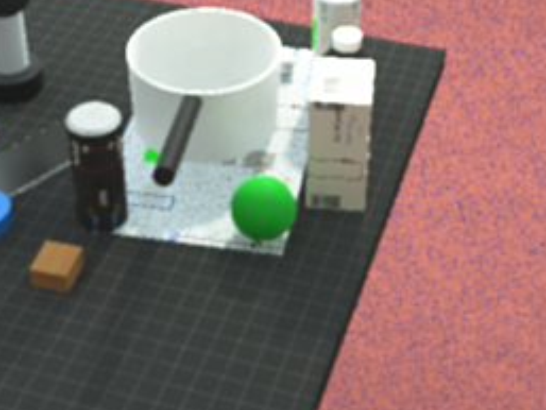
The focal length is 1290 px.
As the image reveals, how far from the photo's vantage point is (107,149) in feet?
4.11

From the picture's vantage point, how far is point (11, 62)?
1.47 metres

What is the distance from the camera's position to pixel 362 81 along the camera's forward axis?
50.93 inches

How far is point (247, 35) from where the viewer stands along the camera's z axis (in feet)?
4.86

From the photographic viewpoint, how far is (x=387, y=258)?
2207mm

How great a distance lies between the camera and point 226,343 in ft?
3.97

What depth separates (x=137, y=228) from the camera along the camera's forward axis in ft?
4.37

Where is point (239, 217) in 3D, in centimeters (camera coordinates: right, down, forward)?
(-3.4, 1.2, 128.4)

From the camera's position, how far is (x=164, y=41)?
148.5 cm

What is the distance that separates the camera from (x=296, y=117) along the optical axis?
1479mm
